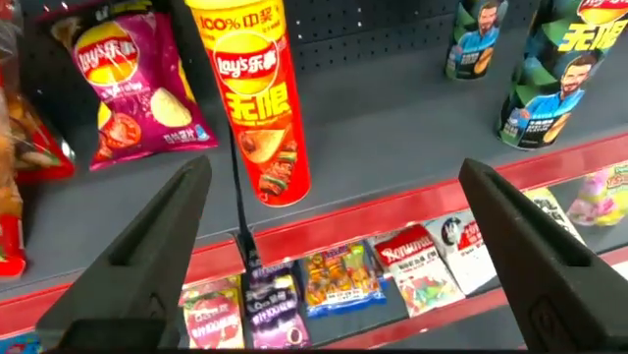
Input: In three-dimensional space, how far apart are the spot at [417, 252] and the spot at [352, 66]? Roughly is fine. Reply in plain English.
Output: Approximately 16 inches.
Input: In three-dimensional space, how far apart are the spot at [117, 67] and the spot at [420, 175]? Roughly is fine. Reply in plain English.
Output: Approximately 15 inches.
Input: In three-dimensional space, how far apart are the spot at [523, 317] and the spot at [189, 119]? Roughly is fine. Reply in plain English.
Output: Approximately 16 inches.
Input: Which object has the greater depth, the spot at [523, 317] or the spot at [189, 119]? Reply in plain English.
Output: That's the spot at [189, 119].
